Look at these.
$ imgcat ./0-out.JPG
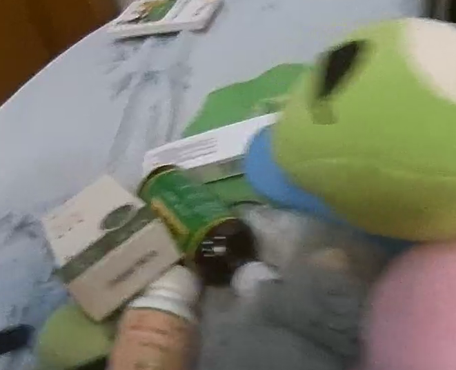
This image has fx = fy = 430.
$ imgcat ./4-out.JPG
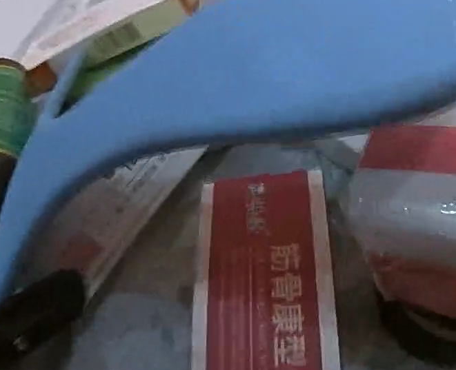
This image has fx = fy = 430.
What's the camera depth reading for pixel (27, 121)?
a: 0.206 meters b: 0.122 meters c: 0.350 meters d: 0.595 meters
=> a: 0.206 meters
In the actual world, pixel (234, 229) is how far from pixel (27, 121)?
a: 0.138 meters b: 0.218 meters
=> a: 0.138 meters
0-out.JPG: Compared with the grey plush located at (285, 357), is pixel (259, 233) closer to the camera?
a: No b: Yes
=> a: No
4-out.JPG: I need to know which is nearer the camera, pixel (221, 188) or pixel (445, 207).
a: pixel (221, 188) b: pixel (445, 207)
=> b: pixel (445, 207)
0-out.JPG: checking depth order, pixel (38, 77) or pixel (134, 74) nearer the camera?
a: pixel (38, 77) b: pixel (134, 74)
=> b: pixel (134, 74)
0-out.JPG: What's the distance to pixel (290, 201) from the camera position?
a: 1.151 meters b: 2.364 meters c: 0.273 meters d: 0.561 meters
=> c: 0.273 meters
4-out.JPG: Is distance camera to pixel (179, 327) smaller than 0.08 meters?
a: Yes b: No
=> b: No
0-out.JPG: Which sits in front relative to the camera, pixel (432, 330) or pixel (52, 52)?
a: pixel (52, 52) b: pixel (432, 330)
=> b: pixel (432, 330)
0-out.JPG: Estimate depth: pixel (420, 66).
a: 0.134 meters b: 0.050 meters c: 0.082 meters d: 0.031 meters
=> a: 0.134 meters
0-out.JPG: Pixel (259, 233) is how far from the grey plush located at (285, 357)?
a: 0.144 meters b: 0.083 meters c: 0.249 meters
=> a: 0.144 meters
